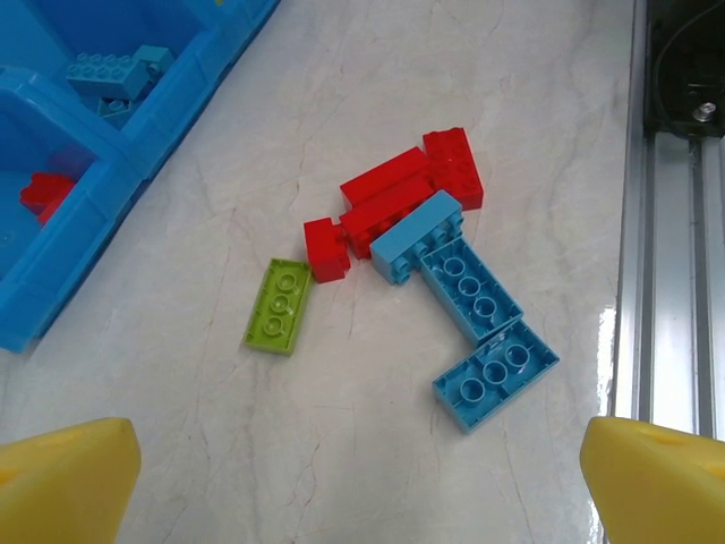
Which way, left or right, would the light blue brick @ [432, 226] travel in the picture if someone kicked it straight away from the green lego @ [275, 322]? right
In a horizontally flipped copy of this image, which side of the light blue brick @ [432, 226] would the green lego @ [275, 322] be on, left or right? right
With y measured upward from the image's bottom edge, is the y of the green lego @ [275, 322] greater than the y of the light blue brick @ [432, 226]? no
